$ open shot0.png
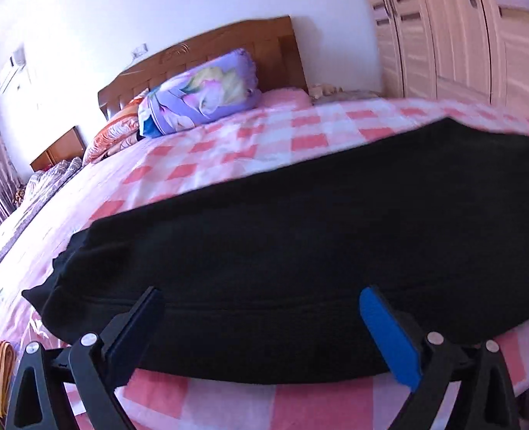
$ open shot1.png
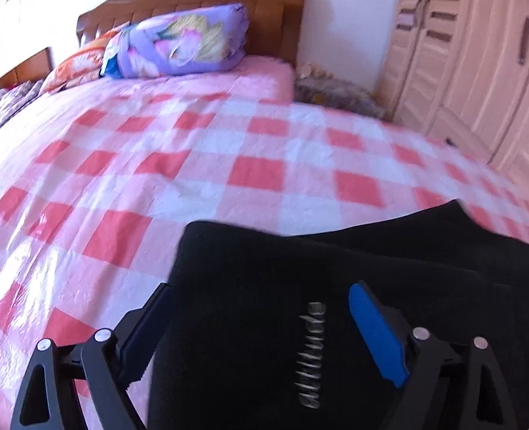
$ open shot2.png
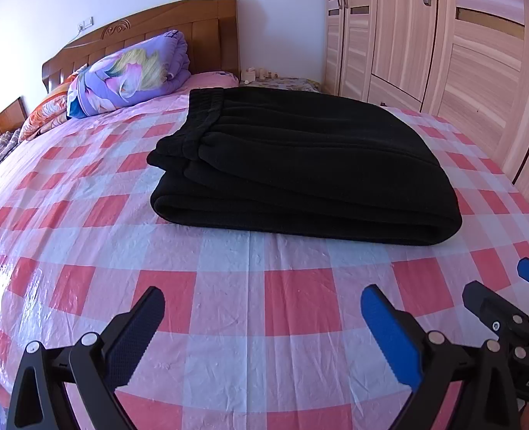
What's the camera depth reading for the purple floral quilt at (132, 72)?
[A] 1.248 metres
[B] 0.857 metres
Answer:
B
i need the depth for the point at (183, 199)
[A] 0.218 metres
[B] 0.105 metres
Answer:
A
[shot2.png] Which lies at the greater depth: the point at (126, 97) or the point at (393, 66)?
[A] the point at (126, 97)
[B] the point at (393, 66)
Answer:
A
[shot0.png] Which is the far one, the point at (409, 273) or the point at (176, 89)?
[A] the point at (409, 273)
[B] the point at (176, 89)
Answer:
B
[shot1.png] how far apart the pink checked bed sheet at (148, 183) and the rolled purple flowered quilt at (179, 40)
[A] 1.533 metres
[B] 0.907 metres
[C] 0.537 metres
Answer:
B
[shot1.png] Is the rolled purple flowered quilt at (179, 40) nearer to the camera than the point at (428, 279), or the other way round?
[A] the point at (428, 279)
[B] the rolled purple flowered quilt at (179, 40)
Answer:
A
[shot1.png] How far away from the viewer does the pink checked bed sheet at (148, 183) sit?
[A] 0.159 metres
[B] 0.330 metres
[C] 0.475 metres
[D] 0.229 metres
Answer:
D
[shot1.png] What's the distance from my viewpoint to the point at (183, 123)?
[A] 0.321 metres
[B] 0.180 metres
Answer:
A
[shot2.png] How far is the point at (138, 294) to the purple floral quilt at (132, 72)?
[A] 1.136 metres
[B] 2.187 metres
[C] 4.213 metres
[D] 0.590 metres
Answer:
A
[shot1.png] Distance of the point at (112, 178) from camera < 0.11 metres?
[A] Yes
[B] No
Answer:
B
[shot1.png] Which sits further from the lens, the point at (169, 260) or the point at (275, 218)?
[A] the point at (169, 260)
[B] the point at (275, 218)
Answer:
B
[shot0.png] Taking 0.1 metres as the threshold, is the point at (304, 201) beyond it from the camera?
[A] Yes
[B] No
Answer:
A
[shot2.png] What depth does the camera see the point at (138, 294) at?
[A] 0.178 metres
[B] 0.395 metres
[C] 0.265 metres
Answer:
A
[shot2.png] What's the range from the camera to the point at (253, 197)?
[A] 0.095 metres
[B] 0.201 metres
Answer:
B
